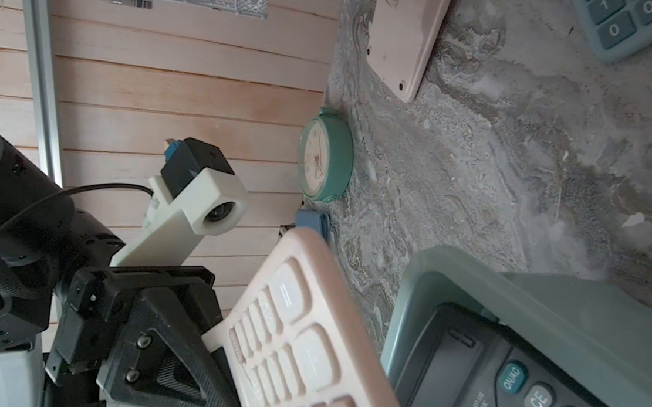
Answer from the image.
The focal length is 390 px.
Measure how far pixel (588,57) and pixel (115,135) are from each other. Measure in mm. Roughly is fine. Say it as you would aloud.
six hundred forty-four millimetres
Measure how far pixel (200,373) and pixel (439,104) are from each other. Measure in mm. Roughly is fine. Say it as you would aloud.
three hundred fifty-two millimetres
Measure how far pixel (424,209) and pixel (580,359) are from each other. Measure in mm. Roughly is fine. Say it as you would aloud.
three hundred eight millimetres
